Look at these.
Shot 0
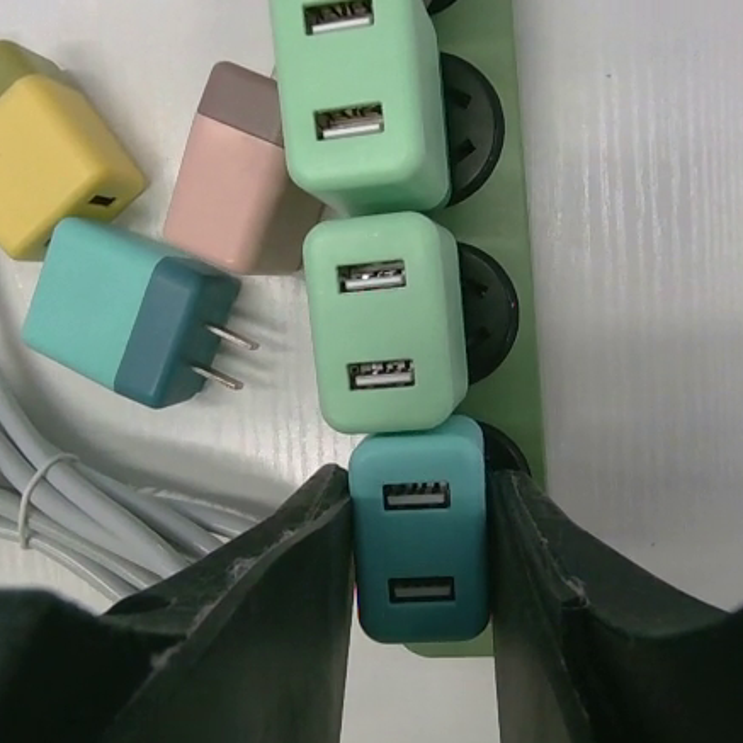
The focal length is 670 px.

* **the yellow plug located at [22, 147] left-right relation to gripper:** left
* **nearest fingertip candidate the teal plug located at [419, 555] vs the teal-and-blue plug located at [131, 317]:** the teal plug
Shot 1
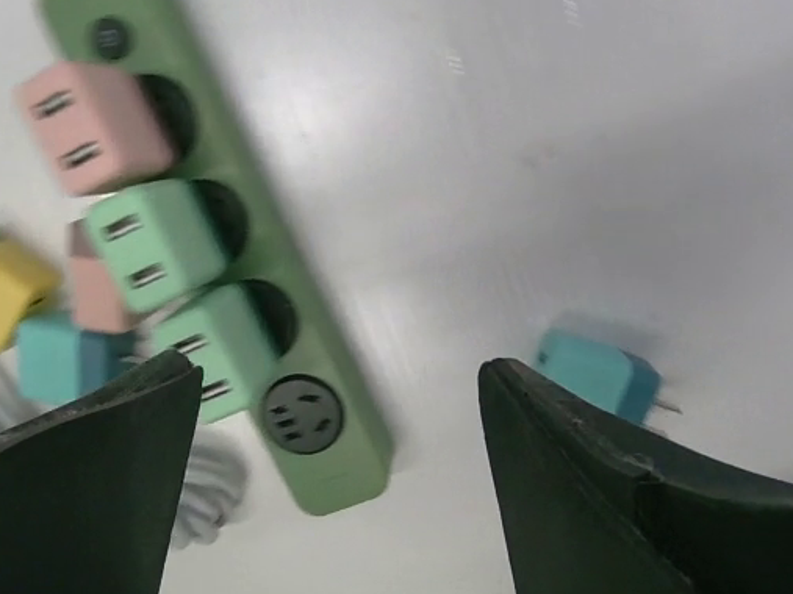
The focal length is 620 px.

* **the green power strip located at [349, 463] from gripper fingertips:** 12.8 cm
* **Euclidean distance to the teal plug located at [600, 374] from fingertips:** 14.3 cm
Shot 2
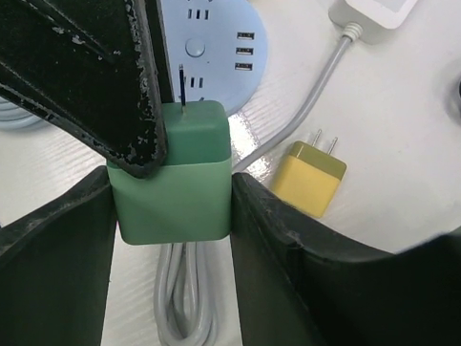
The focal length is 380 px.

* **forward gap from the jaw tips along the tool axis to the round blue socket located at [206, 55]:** 14.0 cm
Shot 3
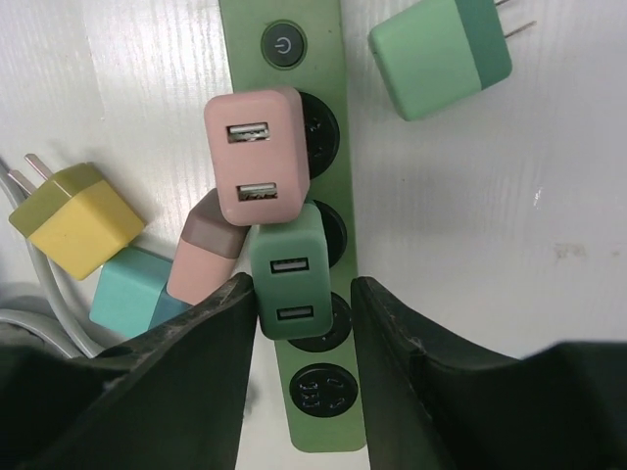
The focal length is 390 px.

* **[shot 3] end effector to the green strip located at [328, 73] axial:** 6.3 cm
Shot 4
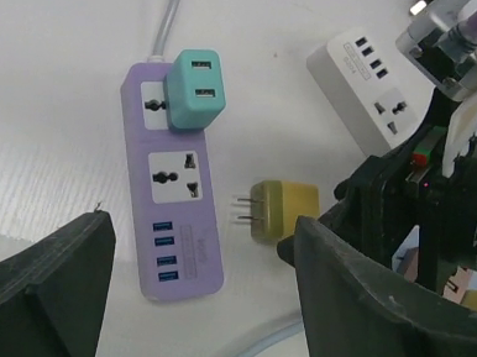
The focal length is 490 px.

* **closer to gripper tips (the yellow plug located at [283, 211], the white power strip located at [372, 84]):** the yellow plug
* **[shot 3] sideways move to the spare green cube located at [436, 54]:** 5.1 cm to the right
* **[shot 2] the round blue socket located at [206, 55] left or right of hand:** right
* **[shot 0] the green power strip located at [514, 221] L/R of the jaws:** right
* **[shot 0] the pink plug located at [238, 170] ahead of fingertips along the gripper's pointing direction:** 6.0 cm
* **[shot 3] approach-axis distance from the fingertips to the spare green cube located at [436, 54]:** 6.6 cm
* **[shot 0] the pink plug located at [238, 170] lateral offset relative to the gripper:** 4.3 cm to the left
